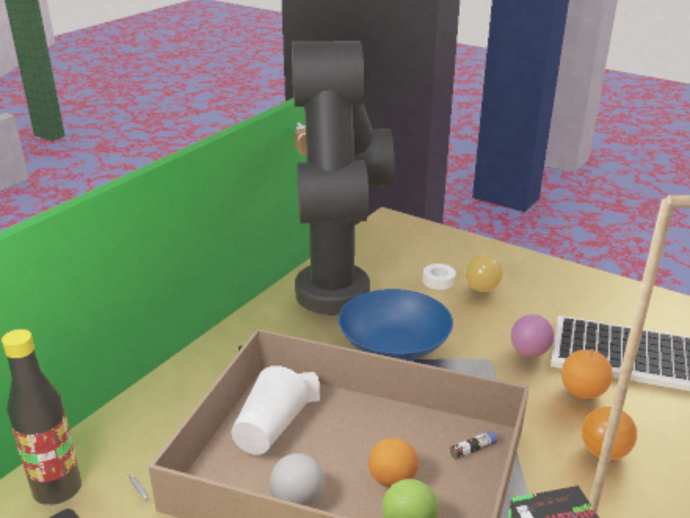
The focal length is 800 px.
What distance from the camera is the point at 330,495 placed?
98.3cm

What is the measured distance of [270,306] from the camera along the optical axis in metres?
1.360

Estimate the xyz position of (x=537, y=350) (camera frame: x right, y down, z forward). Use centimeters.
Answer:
(29.3, 14.0, 120.5)

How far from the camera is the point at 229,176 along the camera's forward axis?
1441mm

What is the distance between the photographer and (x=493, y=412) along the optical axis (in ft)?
3.579

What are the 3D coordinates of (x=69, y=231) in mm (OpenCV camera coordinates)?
(-397, -39, 1165)

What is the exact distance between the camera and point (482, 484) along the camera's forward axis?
3.277 feet

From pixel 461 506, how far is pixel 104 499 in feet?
1.453

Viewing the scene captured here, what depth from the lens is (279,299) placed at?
4.532 feet

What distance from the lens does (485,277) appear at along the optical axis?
1.363 meters

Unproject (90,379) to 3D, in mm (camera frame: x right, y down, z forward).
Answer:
(-409, 193, 1280)

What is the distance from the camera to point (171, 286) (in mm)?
1388

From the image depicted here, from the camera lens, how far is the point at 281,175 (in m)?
1.576
